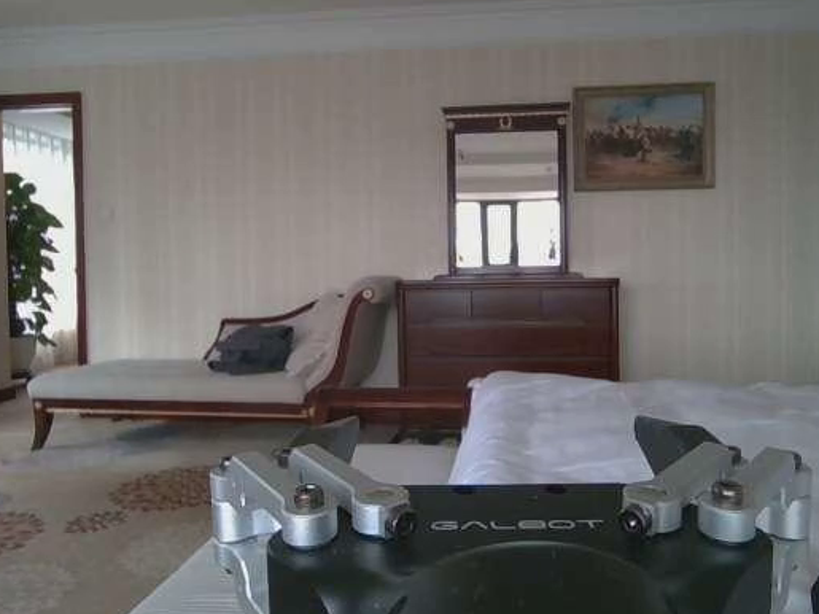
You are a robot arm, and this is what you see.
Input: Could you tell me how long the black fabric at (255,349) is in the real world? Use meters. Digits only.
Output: 0.38
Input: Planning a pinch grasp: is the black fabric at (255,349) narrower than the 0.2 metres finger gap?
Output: no
